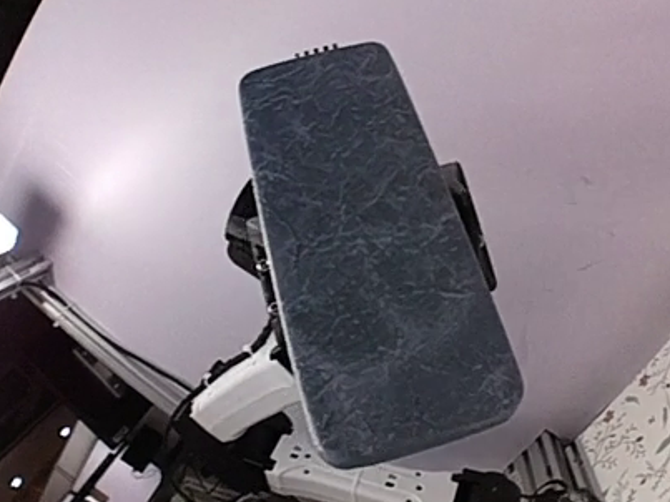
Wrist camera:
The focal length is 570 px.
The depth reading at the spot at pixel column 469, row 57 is 61.9 cm.
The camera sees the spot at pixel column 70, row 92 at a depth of 71.0 cm.
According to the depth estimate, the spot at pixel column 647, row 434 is 53.4 cm from the camera.
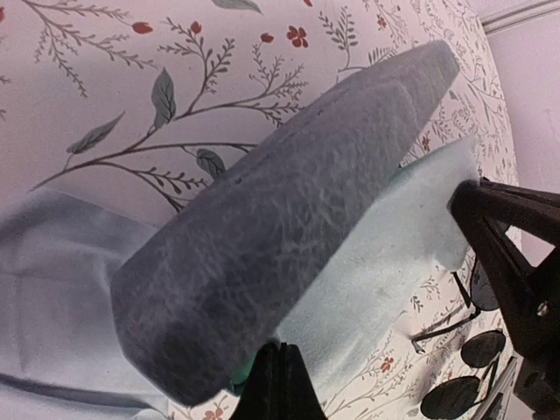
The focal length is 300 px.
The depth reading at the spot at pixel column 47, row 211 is 9.3 cm.
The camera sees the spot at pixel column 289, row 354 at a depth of 8.3 cm.
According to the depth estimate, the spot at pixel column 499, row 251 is 10.5 cm from the camera.
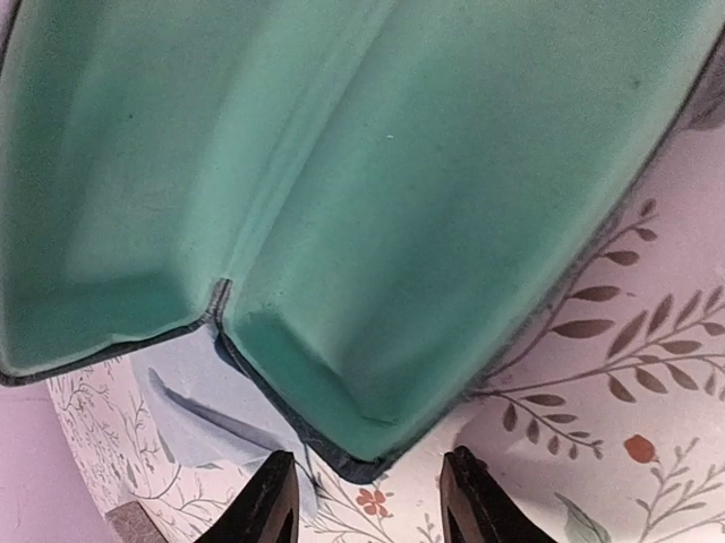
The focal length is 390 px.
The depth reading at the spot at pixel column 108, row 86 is 5.8 cm.
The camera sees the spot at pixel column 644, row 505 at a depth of 6.7 cm.
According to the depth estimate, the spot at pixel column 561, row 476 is 7.9 cm from the camera.
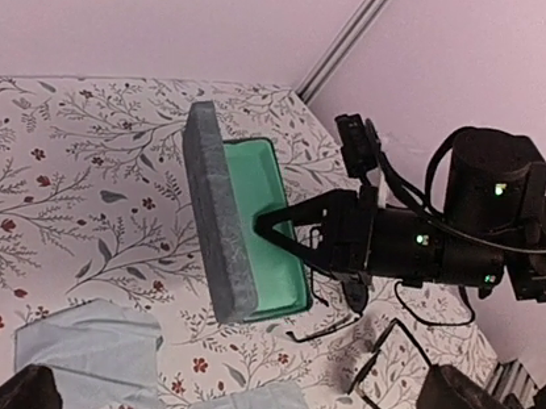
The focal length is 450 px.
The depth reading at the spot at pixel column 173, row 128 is 63.1 cm.
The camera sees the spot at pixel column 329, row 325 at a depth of 55.8 cm.
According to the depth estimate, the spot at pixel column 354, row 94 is 93.3 cm from the camera.
